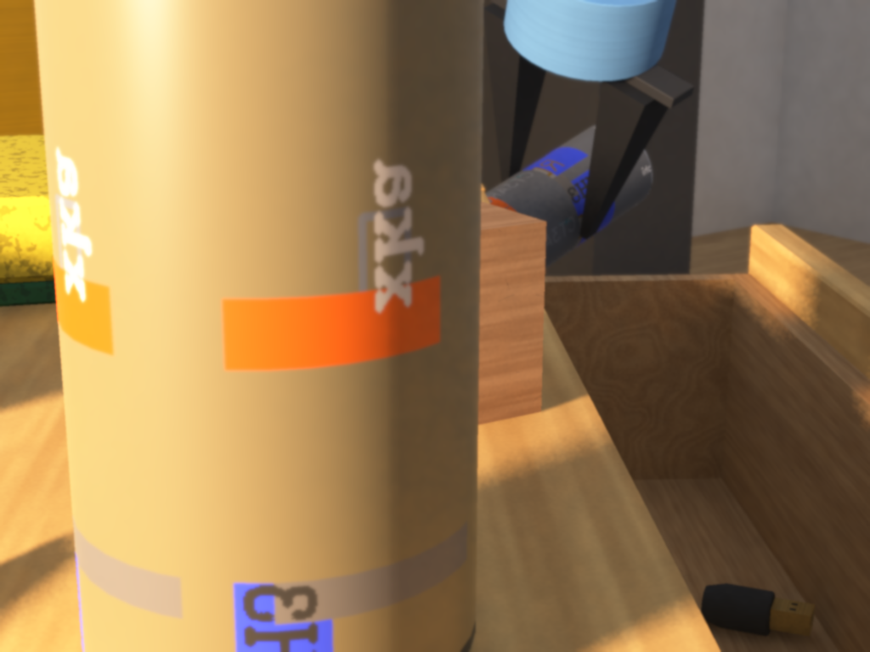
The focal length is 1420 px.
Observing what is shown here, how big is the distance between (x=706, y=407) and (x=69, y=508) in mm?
337

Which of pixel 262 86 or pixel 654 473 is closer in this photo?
pixel 262 86

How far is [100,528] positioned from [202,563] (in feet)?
0.051

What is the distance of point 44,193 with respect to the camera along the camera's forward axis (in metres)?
0.368

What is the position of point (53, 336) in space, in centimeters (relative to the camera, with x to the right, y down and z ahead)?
(-9.2, 0.3, 34.3)

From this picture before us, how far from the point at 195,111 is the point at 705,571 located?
35.5 cm

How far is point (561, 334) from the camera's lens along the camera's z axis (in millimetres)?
526

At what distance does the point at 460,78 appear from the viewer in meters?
0.162

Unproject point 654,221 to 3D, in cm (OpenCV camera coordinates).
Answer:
(25.9, -12.4, 167.6)

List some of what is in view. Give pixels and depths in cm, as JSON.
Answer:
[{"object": "plug", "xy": [754, 610], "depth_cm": 42.2}]

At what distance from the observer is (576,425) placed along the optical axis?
284 millimetres

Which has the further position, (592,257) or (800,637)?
(592,257)

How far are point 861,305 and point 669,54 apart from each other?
1253mm

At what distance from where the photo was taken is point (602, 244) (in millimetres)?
1632

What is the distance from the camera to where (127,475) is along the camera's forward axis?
0.541 ft

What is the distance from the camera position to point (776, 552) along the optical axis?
478 mm

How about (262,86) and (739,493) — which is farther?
(739,493)

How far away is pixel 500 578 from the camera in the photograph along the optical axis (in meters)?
0.219
